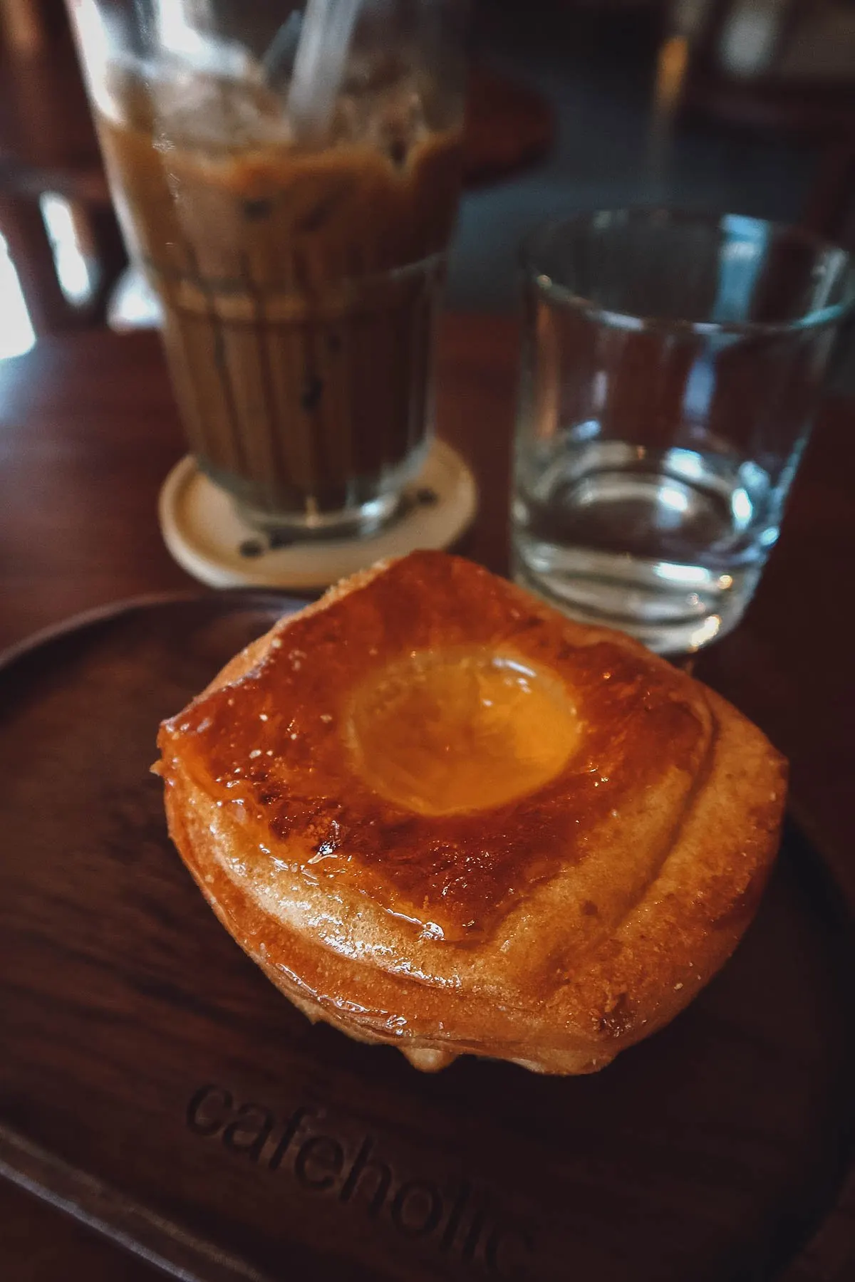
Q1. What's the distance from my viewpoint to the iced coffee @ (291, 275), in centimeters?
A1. Roughly 31.0 cm from the viewpoint.

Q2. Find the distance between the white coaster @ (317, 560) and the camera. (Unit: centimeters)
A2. Maybe 36.4 cm.

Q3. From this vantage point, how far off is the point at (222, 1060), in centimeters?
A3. It's roughly 24.1 cm from the lens.

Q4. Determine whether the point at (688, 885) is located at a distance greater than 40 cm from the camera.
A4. no

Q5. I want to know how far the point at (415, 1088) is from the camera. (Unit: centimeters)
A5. 23.9 cm from the camera.

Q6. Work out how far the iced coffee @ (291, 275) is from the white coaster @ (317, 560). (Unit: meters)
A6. That's roughly 0.083 m.

